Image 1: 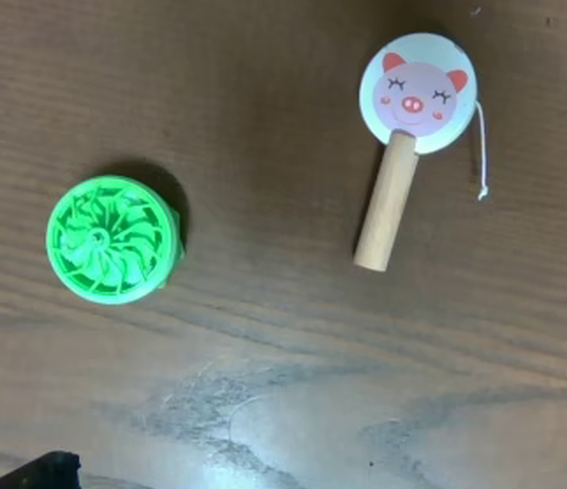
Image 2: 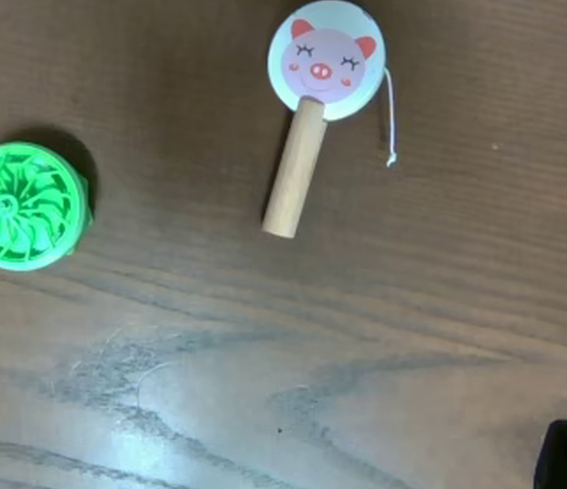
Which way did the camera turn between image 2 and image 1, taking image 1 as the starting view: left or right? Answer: right
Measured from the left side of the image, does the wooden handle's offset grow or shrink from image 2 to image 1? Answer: grow
